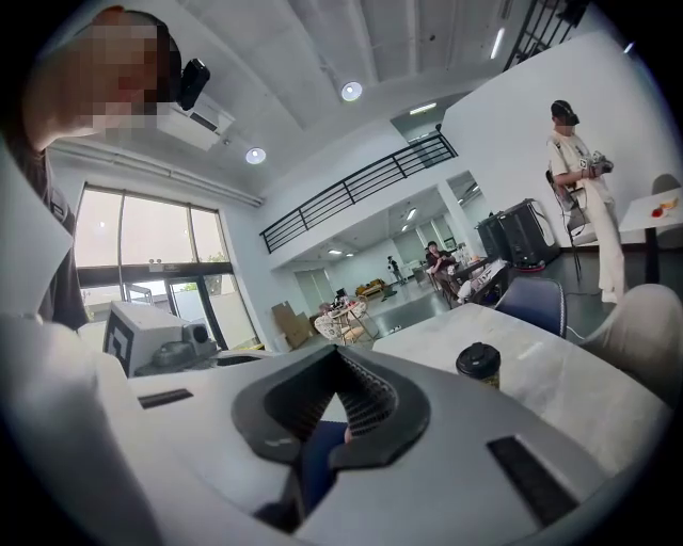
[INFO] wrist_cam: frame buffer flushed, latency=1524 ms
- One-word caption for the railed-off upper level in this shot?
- Balcony
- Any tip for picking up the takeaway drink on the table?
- Grip it gently around the body and keep it upright, in case there's still liquid inside.
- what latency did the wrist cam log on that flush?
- It logged a latency of 1524 ms.
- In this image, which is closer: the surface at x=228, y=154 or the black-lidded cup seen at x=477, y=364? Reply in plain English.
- The closer one is the black-lidded cup seen at x=477, y=364.
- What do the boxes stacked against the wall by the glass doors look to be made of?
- They look like brown cardboard.
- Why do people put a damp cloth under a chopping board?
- It stops the board from sliding around while you cut.
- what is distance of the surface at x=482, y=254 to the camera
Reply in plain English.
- Its depth is about 3.16 m.
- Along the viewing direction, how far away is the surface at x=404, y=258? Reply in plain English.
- Roughly 6.55 m.
